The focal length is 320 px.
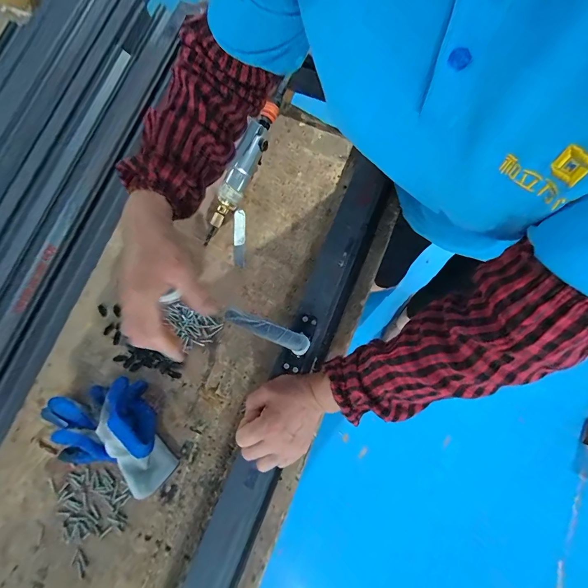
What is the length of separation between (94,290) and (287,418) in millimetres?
400

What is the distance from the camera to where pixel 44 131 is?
1.781ft

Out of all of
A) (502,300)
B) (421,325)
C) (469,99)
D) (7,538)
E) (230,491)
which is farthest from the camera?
(7,538)

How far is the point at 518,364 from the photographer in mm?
250

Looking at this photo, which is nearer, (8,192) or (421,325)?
(421,325)

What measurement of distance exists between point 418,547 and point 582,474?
0.71 m

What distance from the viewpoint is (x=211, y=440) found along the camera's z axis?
0.50m

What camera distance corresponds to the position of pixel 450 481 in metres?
1.41

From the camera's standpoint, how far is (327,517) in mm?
1506

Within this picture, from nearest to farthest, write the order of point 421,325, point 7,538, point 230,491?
1. point 421,325
2. point 230,491
3. point 7,538

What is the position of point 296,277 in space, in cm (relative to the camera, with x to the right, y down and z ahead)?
(0.5, -2.9, 54.3)

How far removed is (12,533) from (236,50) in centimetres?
73.8

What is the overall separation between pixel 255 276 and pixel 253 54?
1.011ft

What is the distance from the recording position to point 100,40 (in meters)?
0.57

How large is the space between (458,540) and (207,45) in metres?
1.78

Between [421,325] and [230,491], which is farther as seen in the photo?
[230,491]

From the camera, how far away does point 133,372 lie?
523 mm

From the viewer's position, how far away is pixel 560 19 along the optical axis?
15.2 centimetres

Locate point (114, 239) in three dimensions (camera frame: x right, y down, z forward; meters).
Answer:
(-0.318, -0.097, 0.560)

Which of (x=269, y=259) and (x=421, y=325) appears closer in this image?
(x=421, y=325)

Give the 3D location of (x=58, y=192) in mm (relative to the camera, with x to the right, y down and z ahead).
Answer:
(-398, -171, 534)

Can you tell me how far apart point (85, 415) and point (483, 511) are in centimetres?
154.9

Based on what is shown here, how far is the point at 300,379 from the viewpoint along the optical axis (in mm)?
423
